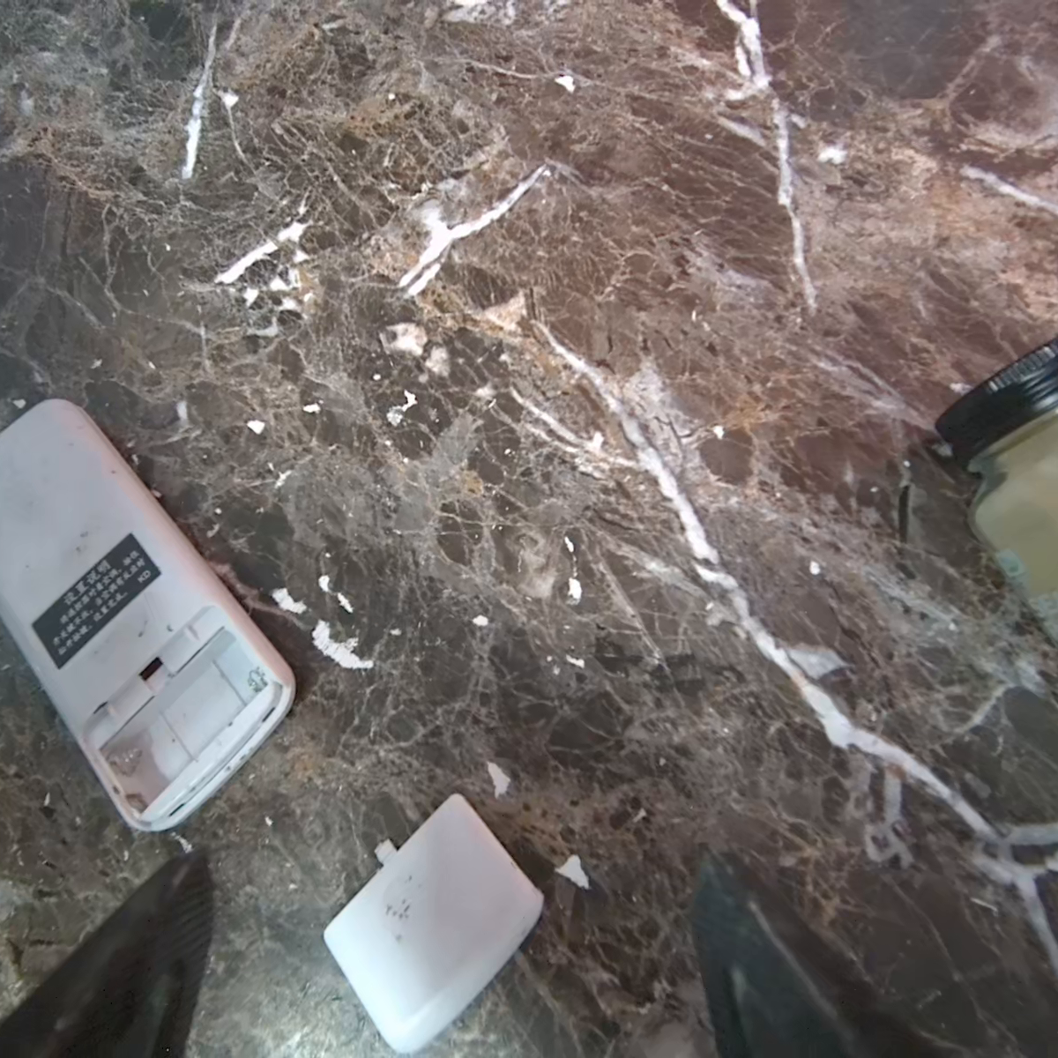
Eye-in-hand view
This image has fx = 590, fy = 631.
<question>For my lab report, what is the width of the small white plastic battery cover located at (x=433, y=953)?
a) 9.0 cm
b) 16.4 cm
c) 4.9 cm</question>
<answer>c</answer>
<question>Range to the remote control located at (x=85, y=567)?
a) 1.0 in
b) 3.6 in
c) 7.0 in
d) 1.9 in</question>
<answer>c</answer>
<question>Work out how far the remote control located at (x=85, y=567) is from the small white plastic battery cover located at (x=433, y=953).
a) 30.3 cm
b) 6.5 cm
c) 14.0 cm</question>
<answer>c</answer>
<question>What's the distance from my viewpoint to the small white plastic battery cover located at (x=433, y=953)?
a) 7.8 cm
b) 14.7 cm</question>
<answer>b</answer>
